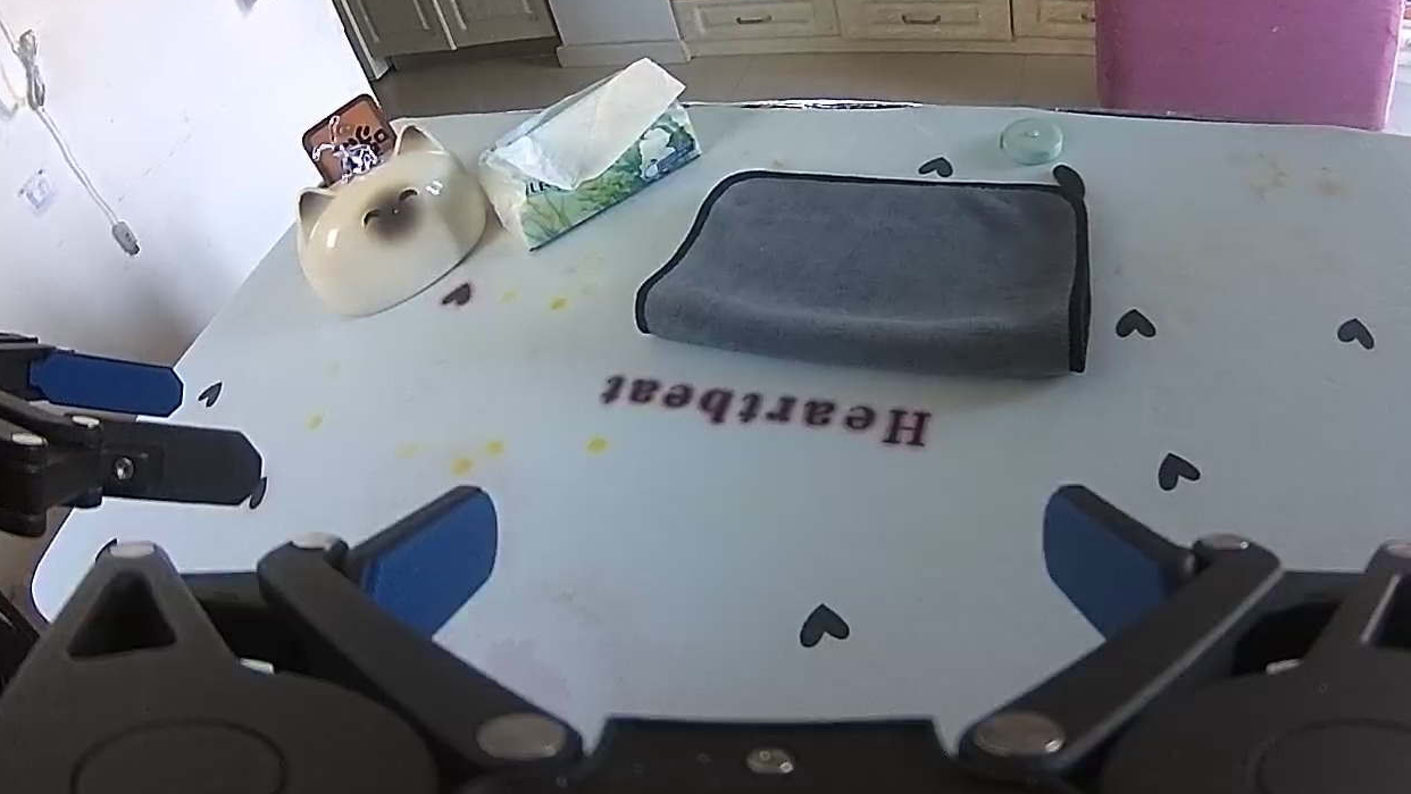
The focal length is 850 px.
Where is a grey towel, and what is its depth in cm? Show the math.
Location: (850, 272)
Endpoints: (651, 278), (1089, 272)
Size in the image = √((1089 - 651)² + (278 - 272)²) = 438 px
Physical size ≈ 29.8 cm
Depth = focal length × physical size / size in the image = 850 × 29.8 / 438 = 57.8 cm
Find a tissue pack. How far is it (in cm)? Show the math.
Location: (603, 144)
Endpoints: (494, 206), (679, 102)
Size in the image = √((679 - 494)² + (206 - 102)²) = 212 px
Physical size ≈ 17.9 cm
Depth = focal length × physical size / size in the image = 850 × 17.9 / 212 = 71.8 cm
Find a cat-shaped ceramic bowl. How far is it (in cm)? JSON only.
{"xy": [383, 236], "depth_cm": 63.9}
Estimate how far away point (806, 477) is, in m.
0.48
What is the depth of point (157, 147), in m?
1.02
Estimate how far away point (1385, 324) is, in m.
0.46
